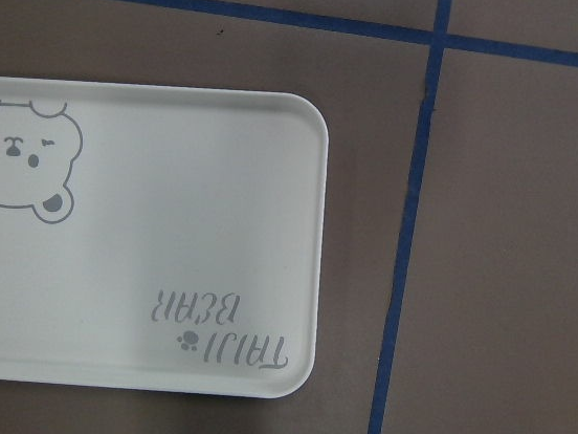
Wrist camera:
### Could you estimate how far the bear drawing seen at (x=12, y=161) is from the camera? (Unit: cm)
About 36.8 centimetres from the camera.

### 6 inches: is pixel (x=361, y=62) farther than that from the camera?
yes

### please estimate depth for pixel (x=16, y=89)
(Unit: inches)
The depth is 14.3 inches.

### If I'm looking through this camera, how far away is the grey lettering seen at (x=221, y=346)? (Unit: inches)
I'd estimate 14.5 inches.

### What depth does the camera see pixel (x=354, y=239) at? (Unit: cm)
Approximately 36.3 centimetres.

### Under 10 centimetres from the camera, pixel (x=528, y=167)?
no

